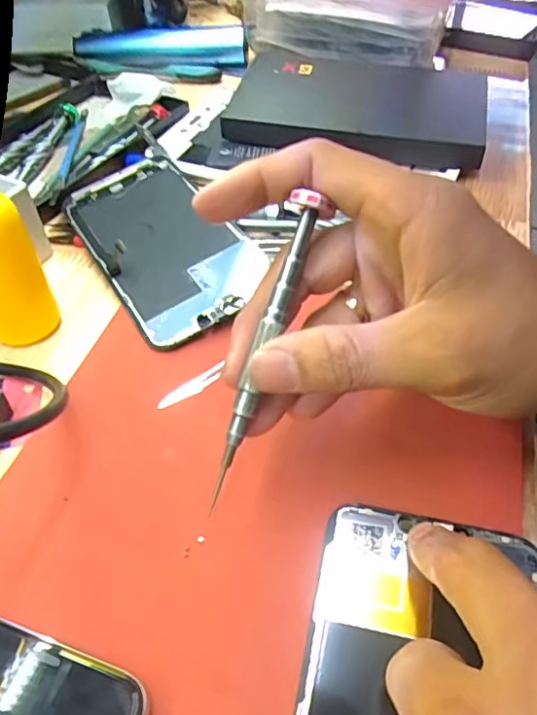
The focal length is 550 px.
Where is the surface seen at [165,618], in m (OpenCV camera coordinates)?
(-0.034, 0.086, 0.182)

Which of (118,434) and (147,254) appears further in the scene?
(147,254)

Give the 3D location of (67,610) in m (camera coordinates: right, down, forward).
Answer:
(-0.067, 0.084, 0.184)

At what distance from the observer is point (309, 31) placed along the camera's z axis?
0.432m

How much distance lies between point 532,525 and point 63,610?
0.561 feet

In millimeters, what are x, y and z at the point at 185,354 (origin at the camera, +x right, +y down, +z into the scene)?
(-39, -2, 260)

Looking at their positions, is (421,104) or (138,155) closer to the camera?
(138,155)

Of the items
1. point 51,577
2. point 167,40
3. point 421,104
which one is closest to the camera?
point 51,577

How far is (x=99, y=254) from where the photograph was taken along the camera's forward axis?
31.0cm

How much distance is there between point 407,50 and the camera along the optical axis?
1.391 ft

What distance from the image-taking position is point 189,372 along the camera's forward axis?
252 mm

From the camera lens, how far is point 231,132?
376mm

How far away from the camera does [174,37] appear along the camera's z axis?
0.454m

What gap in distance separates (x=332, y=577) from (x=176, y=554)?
5.5 cm

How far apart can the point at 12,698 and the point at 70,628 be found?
0.082 feet

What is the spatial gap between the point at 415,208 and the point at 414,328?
37 millimetres

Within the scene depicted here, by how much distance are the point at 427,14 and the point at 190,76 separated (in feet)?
0.621

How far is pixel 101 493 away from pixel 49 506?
0.020m

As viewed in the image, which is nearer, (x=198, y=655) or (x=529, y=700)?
(x=529, y=700)

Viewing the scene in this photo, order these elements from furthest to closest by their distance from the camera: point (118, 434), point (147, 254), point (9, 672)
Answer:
1. point (147, 254)
2. point (118, 434)
3. point (9, 672)

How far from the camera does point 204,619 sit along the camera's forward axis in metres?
0.182

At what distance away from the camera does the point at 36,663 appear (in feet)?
0.541

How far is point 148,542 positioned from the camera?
201 millimetres
